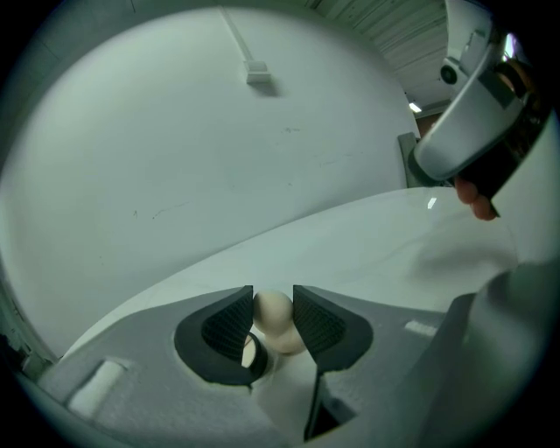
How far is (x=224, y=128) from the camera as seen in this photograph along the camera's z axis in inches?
13.60

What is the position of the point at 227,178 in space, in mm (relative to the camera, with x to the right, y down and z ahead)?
(-153, -131, 372)

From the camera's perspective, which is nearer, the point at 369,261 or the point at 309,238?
the point at 369,261

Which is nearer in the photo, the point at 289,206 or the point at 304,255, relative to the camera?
the point at 304,255

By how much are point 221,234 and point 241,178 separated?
0.181 metres

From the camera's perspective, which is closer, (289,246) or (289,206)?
(289,246)

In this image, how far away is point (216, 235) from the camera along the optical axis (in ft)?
1.247

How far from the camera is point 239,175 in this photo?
38.3cm

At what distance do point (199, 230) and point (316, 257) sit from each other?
0.335 m

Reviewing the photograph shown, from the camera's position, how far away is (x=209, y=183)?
35.6 cm

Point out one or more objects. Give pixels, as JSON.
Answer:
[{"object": "sponge", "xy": [273, 313]}]

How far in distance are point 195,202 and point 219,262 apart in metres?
0.187

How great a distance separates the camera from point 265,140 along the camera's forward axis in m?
0.395

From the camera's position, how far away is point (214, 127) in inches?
13.18

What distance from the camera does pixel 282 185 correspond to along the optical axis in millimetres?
434

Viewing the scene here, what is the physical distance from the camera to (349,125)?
1.686ft

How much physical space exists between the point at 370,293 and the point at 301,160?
449mm

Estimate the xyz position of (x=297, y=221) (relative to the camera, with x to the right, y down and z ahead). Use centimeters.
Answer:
(6.6, -0.2, 43.8)
